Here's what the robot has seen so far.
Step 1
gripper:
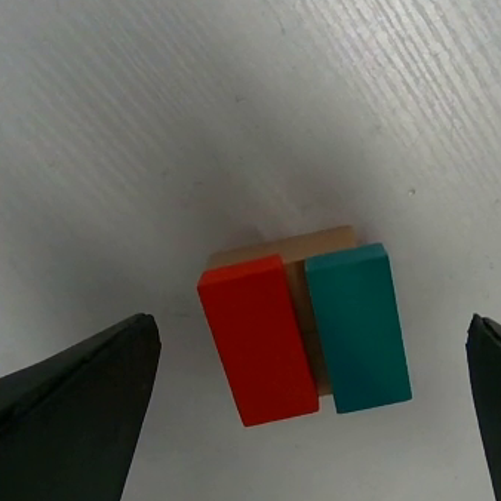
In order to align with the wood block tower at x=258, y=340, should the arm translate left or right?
Confirmed: left.

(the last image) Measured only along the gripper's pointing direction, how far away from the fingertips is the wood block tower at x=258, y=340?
Approximately 1.1 cm.

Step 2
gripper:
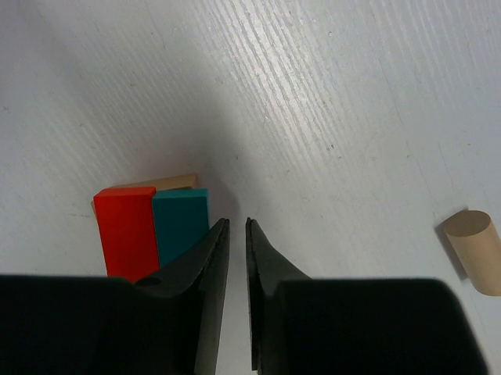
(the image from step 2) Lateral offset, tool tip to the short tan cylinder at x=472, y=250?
Roughly 13.5 cm right.

